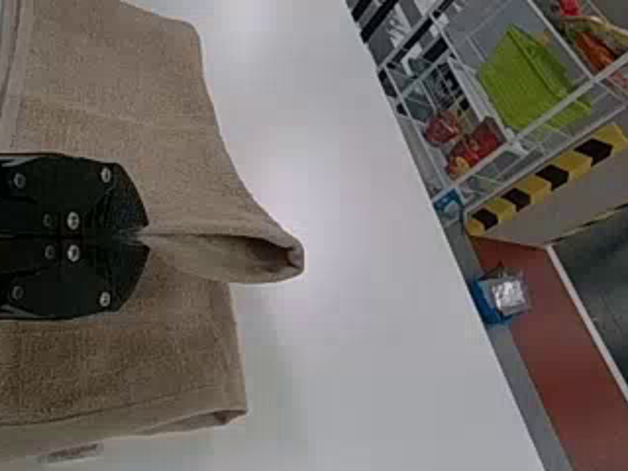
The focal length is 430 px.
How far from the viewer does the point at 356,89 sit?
0.647 metres

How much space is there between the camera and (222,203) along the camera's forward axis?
348 mm

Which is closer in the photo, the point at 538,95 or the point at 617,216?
the point at 538,95

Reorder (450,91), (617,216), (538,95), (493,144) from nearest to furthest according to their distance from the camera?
(538,95), (493,144), (450,91), (617,216)

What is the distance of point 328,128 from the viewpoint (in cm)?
54.6

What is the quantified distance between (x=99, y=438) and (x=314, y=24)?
652mm

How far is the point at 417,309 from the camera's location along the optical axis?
0.463m

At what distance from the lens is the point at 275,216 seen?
1.349 ft

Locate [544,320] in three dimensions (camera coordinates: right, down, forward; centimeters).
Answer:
(127.8, 47.5, 242.8)

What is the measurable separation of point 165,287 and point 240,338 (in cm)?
7.3

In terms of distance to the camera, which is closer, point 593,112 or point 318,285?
point 318,285

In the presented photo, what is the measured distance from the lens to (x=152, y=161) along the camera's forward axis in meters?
0.340

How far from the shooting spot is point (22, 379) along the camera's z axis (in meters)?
0.213

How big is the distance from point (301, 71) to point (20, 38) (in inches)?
13.42

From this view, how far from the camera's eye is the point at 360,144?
57.1 cm

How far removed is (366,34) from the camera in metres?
2.493

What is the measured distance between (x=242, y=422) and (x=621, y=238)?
184.19 inches

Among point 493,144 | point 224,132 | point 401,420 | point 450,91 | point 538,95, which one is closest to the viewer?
point 401,420

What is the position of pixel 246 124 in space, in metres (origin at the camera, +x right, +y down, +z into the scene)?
(-0.074, -0.120, 0.457)

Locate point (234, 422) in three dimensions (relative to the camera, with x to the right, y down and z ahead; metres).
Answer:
(-0.055, 0.128, 0.288)

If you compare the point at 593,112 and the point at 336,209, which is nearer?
the point at 336,209

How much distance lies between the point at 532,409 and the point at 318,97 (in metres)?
1.961

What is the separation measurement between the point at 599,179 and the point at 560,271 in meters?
0.938
